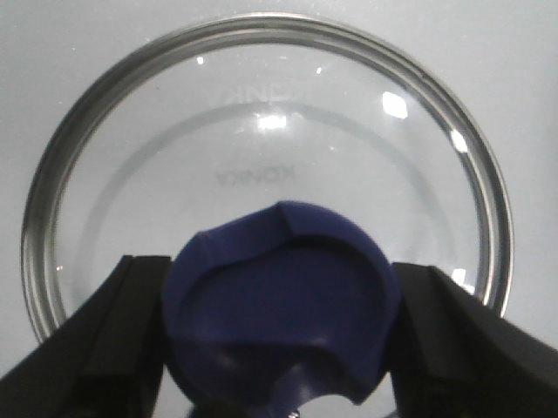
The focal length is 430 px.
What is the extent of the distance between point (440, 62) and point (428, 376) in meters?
0.139

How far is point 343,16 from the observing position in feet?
0.581

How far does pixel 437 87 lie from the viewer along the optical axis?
167 millimetres

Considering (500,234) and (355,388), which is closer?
(355,388)

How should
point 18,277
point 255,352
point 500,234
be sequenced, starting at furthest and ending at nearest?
point 18,277, point 500,234, point 255,352

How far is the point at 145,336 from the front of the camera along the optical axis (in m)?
0.084

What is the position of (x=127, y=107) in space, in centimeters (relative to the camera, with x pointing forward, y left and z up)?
(17.9, 6.3, 3.5)

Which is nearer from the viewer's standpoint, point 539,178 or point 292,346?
point 292,346

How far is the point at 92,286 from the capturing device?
188 mm

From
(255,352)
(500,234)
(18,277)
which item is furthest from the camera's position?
(18,277)

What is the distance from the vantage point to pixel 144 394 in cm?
8.2

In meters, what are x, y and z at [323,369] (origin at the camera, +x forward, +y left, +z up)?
(0.089, -0.009, -0.037)

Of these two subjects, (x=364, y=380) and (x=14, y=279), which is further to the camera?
(x=14, y=279)

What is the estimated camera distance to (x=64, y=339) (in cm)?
8.1

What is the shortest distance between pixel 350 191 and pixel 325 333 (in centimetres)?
10.2

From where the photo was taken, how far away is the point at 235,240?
91 mm

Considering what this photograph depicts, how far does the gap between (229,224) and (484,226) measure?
0.120 metres

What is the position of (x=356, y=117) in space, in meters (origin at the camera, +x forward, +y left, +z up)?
(0.181, -0.032, 0.031)

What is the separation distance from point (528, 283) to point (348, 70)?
122 mm

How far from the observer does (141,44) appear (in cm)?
17.6

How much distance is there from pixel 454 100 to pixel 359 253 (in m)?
0.103

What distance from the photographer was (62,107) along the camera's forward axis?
0.179 m

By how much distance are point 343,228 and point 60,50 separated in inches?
5.86
